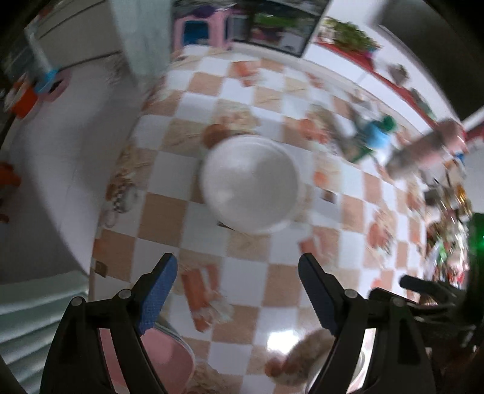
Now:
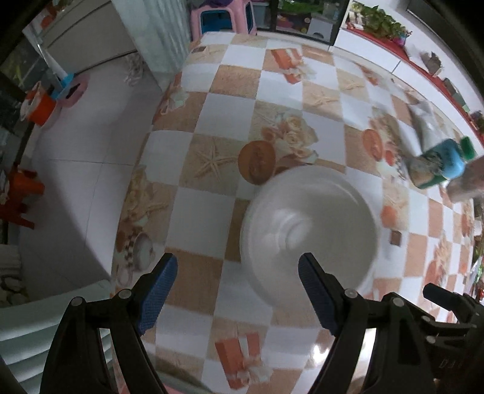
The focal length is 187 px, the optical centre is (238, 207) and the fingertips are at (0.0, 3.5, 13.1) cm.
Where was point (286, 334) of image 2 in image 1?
[240, 267]
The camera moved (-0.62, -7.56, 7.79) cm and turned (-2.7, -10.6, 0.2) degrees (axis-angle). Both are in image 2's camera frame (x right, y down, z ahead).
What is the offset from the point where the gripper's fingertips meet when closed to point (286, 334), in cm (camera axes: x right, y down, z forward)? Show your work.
In image 1: (240, 267)
Lens distortion: too large to triangulate
Depth ≈ 17.5 cm
Right of the camera ≈ 5.6 cm
Down from the camera ≈ 14.8 cm
Offset = (right, down, depth) − fingertips = (5.6, 14.8, 17.5) − (0.0, 3.5, 13.1) = (5.6, 11.3, 4.4) cm
Between the fingers? no
